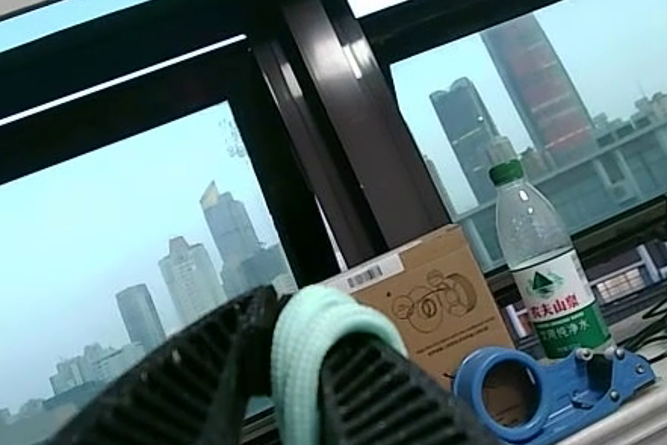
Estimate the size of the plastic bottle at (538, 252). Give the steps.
Actual size ≈ 13.1 cm
Edges: (502, 162), (577, 346)
Apparent size = sqrt((577 - 502)^2 + (346 - 162)^2) = 199 px
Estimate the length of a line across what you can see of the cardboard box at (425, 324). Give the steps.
Actual size ≈ 8.7 cm
Edges: (391, 252), (451, 380)
Apparent size = sqrt((451 - 391)^2 + (380 - 252)^2) = 141 px
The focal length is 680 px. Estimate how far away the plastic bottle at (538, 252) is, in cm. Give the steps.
Distance from the camera = focal length * actual size / apparent size = 680 * 13.1 / 199 = 44.8 cm
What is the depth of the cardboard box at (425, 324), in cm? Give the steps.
Distance from the camera = focal length * actual size / apparent size = 680 * 8.7 / 141 = 42.0 cm
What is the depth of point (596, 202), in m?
0.676
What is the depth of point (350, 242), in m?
0.507
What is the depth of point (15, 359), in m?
0.662
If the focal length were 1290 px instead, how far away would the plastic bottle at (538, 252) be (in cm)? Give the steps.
Distance from the camera = focal length * actual size / apparent size = 1290 * 13.1 / 199 = 84.9 cm
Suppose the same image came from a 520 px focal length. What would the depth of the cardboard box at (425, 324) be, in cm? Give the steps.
Distance from the camera = focal length * actual size / apparent size = 520 * 8.7 / 141 = 32.1 cm
